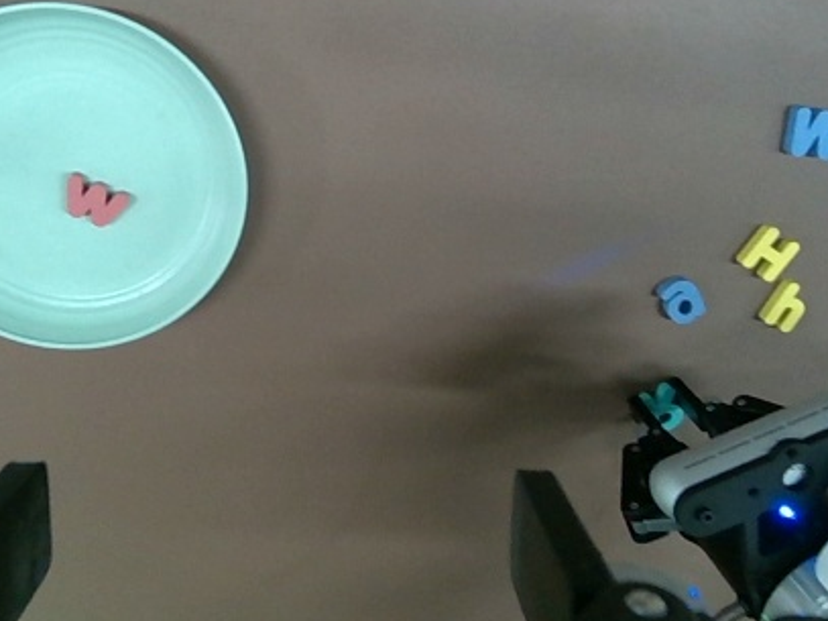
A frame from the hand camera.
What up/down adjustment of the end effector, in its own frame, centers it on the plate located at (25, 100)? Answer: 9.9cm up
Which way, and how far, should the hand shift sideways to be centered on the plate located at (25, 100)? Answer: 16.0cm left
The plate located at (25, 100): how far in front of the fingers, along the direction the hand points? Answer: approx. 28.0cm
